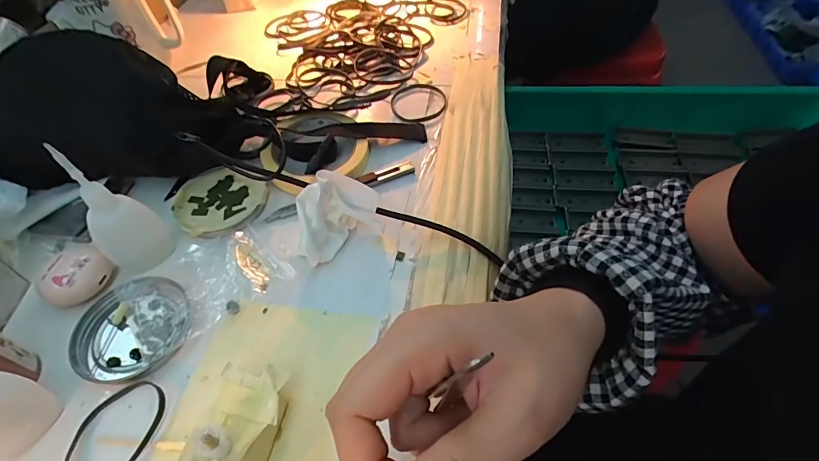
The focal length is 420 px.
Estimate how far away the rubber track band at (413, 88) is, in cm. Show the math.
Edge pixels: (390, 103), (447, 103)
Actual size ≈ 6.2 cm
Size in pixels = 447 − 390 = 57 px
Distance from the camera = focal length × actual size / size in pixels = 420 × 6.2 / 57 = 45.7 cm
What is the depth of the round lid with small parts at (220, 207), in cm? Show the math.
Edge pixels: (171, 201), (266, 201)
Actual size ≈ 8.5 cm
Size in pixels = 266 − 171 = 95 px
Distance from the camera = focal length × actual size / size in pixels = 420 × 8.5 / 95 = 37.6 cm
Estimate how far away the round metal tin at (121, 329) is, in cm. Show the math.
Edge pixels: (73, 370), (186, 294)
Actual size ≈ 9.7 cm
Size in pixels = √((186 − 73)² + (370 − 294)²) = 136 px
Distance from the camera = focal length × actual size / size in pixels = 420 × 9.7 / 136 = 30.0 cm
